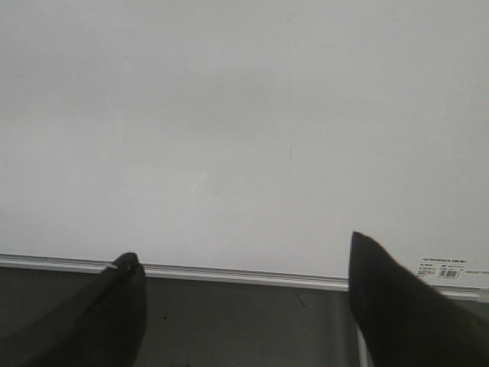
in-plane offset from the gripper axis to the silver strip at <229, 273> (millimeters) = 19 to the left / 180 down
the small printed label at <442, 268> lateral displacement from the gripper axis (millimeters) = 209 to the right
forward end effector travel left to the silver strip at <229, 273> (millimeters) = 258
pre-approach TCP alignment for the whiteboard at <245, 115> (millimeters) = 2 to the left / 4 up
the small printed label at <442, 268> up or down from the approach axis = down
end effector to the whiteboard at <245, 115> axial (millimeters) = 230
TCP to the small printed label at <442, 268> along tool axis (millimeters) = 248
